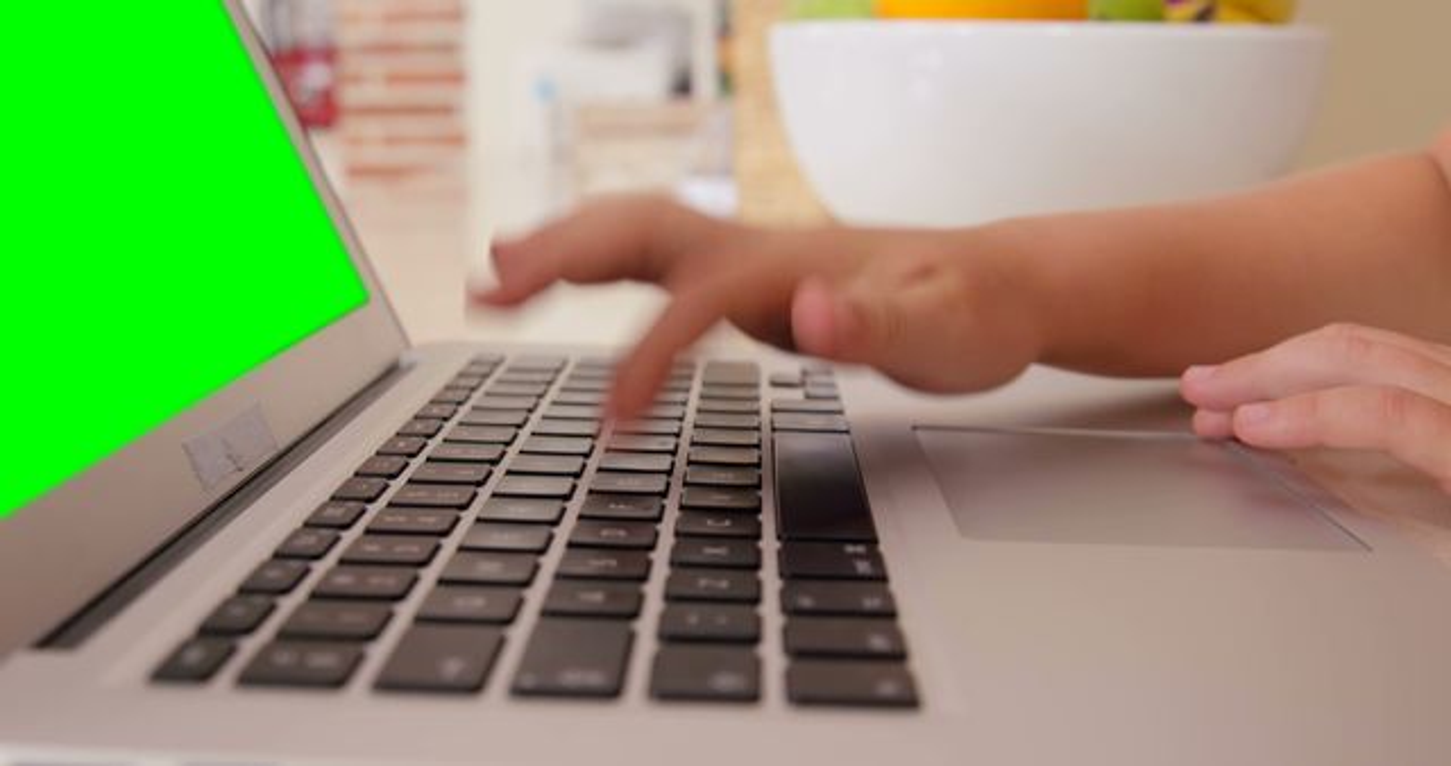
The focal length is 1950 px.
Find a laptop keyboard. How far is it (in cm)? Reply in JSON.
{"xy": [608, 538], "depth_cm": 36.1}
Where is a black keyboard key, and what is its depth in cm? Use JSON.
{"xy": [443, 660], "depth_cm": 30.8}
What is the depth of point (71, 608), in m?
0.328
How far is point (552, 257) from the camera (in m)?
0.431
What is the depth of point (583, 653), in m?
0.311
